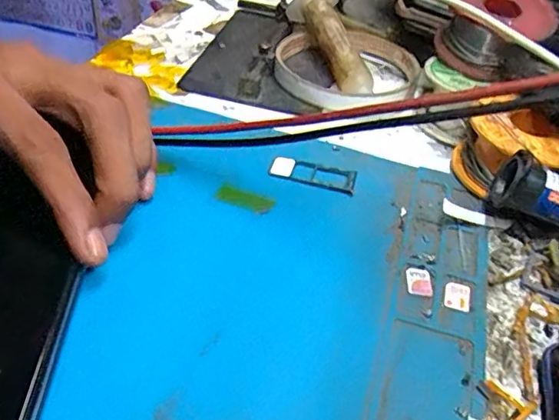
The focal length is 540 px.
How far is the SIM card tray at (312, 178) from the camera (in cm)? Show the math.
Edges: (270, 166), (355, 184)
True size ≈ 3.9 cm
Apparent size = sqrt((355 - 270)^2 + (184 - 166)^2) = 87 px
Distance = focal length * true size / apparent size = 540 * 3.9 / 87 = 24.2 cm
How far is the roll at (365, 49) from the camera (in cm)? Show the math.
Edges: (273, 71), (421, 68)
True size ≈ 8.6 cm
Apparent size = sqrt((421 - 273)^2 + (71 - 68)^2) = 148 px
Distance = focal length * true size / apparent size = 540 * 8.6 / 148 = 31.4 cm
